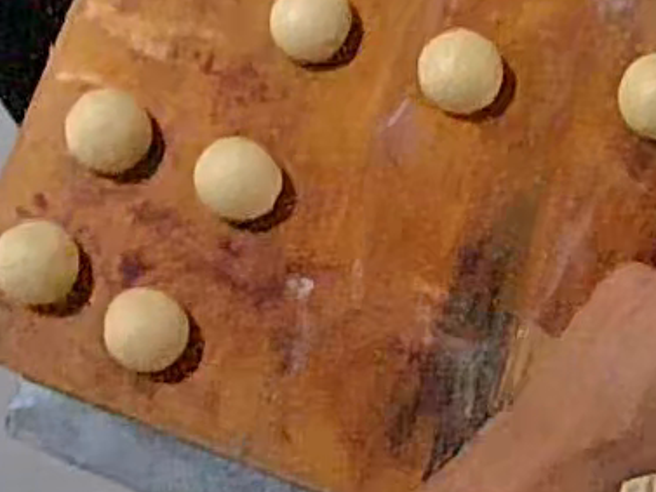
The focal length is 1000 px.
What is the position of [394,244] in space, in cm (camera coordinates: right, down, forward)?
(3.8, -0.1, 57.5)

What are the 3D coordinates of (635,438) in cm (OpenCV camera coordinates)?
(12.0, 7.5, 38.0)

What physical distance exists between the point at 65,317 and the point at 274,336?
4.81 inches

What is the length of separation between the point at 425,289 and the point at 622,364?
0.632ft

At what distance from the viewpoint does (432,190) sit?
1.894 feet

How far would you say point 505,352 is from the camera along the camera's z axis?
561mm

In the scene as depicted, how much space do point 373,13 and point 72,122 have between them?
0.187 meters

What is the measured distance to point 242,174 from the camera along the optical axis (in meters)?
0.581

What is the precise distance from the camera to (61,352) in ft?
1.927

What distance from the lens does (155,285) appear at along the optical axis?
586 mm

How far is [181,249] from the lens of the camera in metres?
0.585

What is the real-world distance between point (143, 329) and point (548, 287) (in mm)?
233

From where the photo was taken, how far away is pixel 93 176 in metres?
0.595

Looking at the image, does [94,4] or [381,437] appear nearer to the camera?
[381,437]

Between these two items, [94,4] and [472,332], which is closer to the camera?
[472,332]

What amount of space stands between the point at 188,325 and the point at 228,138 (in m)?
0.110

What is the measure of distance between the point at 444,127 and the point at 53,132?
0.756ft

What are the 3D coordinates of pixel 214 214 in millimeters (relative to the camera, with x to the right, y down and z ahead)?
(-64, -17, 582)

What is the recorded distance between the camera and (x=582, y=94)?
1.910 feet

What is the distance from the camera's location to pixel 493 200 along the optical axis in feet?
1.885
